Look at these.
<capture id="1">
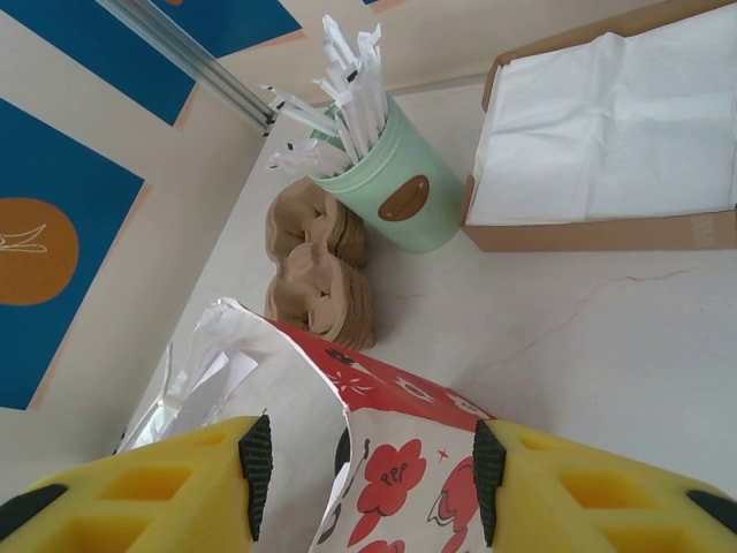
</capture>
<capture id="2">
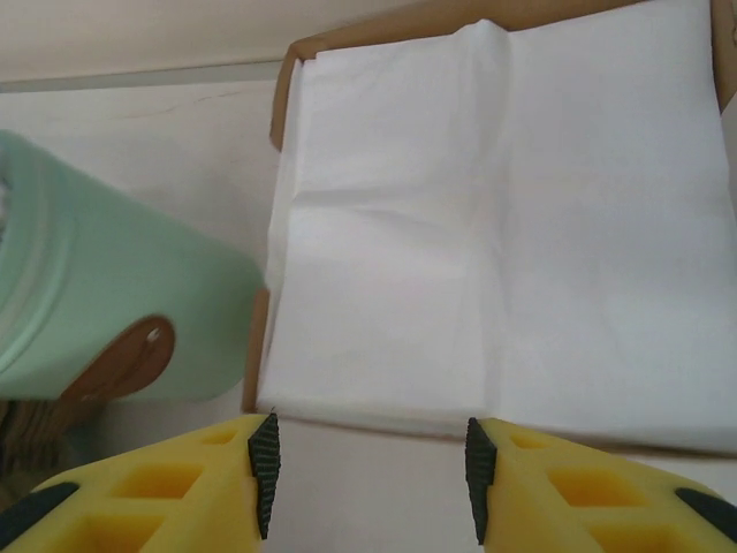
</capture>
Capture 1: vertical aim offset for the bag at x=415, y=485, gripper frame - Down: 10.0 cm
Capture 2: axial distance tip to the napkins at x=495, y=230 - 12.2 cm
